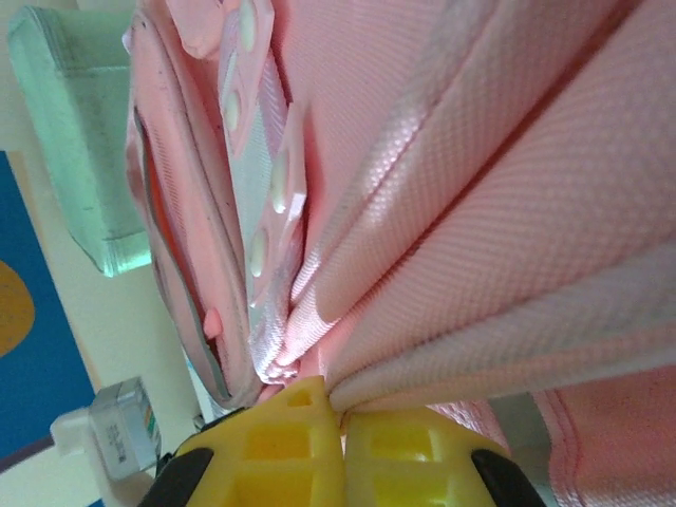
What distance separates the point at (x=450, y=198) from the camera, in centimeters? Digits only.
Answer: 6.4
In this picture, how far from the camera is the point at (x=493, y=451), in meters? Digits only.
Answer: 0.063
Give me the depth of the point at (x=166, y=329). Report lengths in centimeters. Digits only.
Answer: 68.5
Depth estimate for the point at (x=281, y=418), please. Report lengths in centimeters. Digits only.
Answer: 7.3
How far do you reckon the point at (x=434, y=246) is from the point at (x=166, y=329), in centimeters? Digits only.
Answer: 69.9
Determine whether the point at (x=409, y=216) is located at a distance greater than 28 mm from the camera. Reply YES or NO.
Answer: YES
